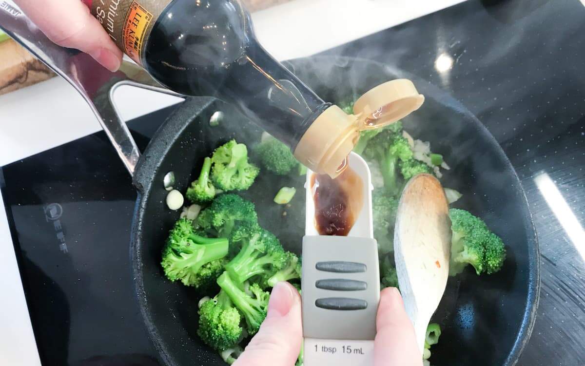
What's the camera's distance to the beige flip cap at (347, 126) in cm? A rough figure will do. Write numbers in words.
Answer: thirty-eight centimetres
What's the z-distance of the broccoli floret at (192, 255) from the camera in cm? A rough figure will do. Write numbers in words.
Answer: fifty-three centimetres
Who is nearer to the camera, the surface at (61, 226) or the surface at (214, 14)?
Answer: the surface at (214, 14)
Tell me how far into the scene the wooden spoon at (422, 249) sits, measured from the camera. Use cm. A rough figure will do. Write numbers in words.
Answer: fifty-two centimetres
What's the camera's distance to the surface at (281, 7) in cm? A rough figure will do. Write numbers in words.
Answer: sixty-six centimetres
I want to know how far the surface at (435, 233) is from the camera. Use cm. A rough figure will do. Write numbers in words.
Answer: fifty-four centimetres
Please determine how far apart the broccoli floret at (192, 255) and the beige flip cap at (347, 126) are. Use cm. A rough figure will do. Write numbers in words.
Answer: twenty-two centimetres
